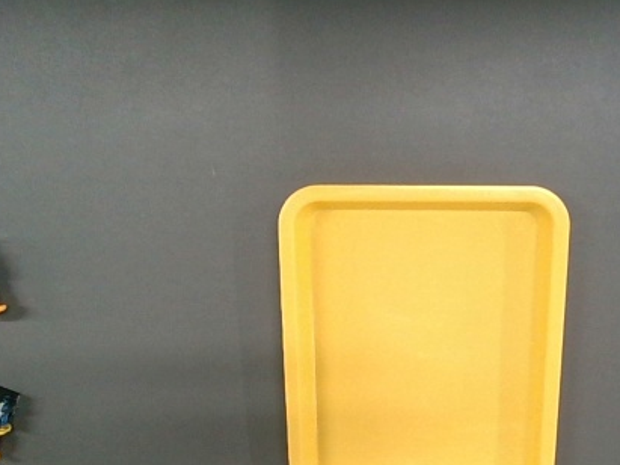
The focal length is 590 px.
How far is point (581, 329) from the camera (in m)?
0.578
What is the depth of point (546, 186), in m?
0.549
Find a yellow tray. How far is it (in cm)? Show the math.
Pixel: (424, 349)
Opposite edges: (284, 352), (563, 352)
Span in the image = 563 − 284 = 279 px
True span ≈ 26.8 cm
Depth = focal length × true span ÷ span in the image = 590 × 26.8 ÷ 279 = 56.7 cm
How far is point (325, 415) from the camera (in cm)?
60.0
